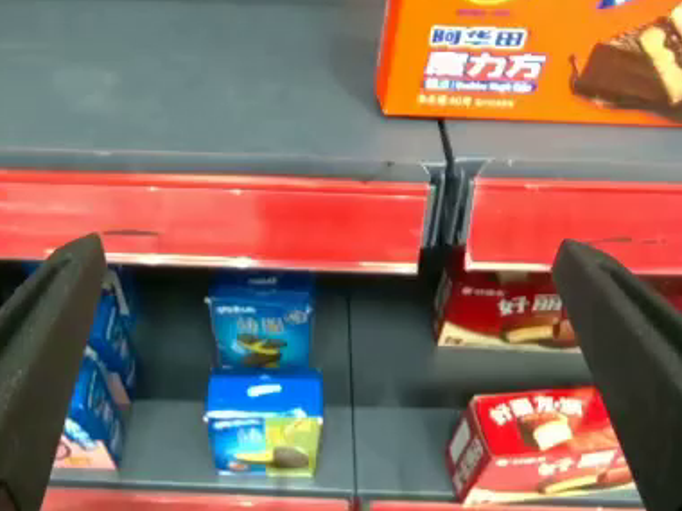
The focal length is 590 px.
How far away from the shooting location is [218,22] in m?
0.319

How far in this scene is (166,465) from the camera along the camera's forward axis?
552mm

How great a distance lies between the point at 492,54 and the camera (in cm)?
25.2

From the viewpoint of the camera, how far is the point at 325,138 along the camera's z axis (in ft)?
0.852

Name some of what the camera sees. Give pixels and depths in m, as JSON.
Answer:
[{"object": "orange box", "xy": [602, 33], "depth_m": 0.247}]

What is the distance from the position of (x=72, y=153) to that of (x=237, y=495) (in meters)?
0.411

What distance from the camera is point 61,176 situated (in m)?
0.241

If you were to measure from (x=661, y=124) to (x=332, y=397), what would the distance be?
430mm

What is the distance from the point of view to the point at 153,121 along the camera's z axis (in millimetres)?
260

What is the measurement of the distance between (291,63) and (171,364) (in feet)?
1.371

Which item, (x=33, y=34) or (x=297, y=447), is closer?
(x=33, y=34)

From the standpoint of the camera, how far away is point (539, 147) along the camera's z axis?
26.4cm

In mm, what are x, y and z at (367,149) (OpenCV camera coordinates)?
(10, -46, 257)

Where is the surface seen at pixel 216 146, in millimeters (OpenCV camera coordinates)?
(-54, -47, 251)

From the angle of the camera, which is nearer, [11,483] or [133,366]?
[11,483]

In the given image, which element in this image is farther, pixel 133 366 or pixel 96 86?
pixel 133 366

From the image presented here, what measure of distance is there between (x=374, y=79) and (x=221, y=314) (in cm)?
32.1

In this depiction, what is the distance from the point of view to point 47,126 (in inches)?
9.95
